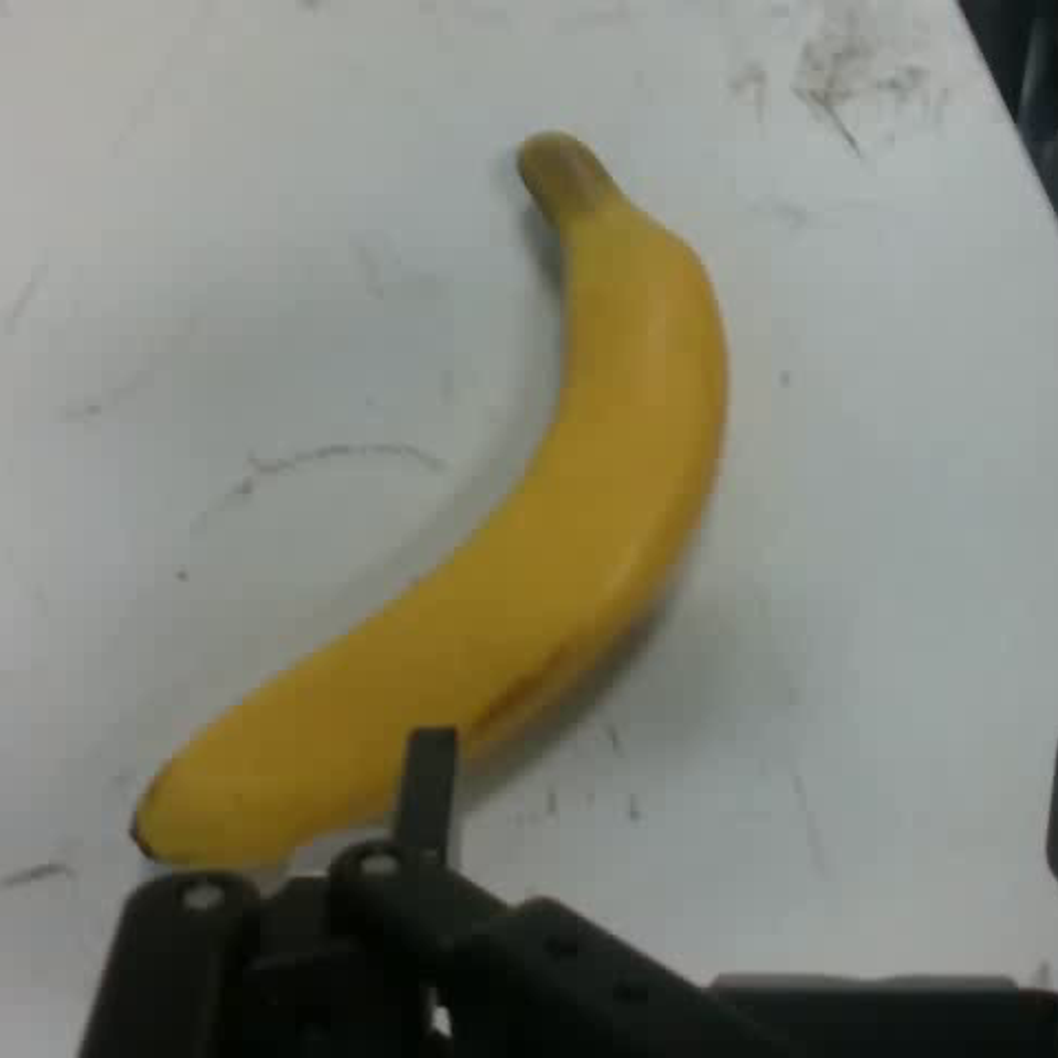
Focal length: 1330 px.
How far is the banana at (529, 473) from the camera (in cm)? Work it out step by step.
True size ≈ 15.2 cm
Endpoints: (320, 834), (669, 234)
Size in the image = √((669 - 320)² + (834 - 234)²) = 694 px
Distance = focal length · true size / size in the image = 1330 · 15.2 / 694 = 29.1 cm
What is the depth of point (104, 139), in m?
0.360
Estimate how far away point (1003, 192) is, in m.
0.323
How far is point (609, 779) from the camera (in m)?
0.312
